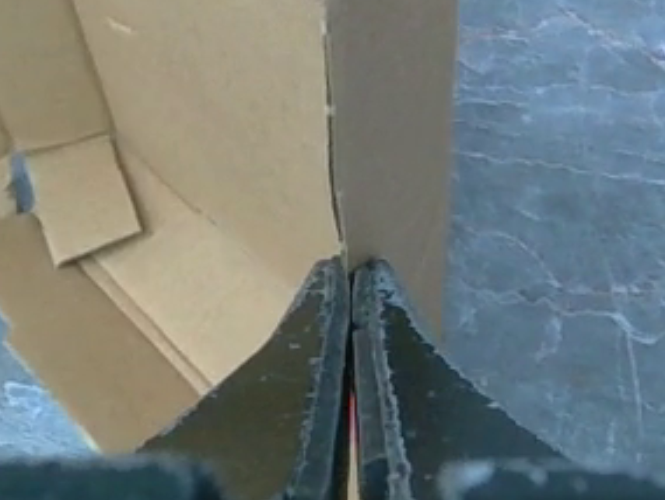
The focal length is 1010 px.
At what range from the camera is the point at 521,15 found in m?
0.30

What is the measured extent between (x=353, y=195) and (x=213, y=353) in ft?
0.41

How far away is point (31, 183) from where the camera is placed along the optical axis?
271 mm

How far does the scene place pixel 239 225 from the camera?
251 mm

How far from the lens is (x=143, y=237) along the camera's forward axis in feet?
0.88

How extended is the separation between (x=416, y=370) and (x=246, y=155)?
12.6cm

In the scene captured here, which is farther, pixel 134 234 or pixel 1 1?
pixel 134 234

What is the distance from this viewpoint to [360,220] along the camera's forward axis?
14.3 cm

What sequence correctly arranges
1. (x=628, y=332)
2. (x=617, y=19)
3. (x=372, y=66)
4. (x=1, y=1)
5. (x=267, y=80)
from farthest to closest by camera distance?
(x=617, y=19) > (x=628, y=332) > (x=1, y=1) > (x=267, y=80) > (x=372, y=66)

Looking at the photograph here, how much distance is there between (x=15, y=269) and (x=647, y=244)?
0.548 ft

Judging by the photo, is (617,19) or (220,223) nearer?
(220,223)

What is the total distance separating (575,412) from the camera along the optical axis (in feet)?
0.79

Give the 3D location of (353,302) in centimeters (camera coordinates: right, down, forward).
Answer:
(0.3, 0.6, 12.7)

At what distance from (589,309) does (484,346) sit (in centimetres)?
2.8

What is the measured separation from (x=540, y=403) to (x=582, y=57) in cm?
10.5

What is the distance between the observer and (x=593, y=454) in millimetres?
237

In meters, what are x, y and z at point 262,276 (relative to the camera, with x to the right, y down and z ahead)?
(-0.017, 0.006, 0.256)

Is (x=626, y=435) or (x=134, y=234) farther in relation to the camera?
(x=134, y=234)

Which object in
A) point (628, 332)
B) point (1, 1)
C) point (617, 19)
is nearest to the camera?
point (1, 1)

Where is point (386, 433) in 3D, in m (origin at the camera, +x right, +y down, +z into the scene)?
(0.005, 0.015, 0.086)

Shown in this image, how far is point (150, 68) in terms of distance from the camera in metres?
0.22

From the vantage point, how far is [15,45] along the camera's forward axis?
238 millimetres

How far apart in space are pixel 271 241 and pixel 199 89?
0.148ft
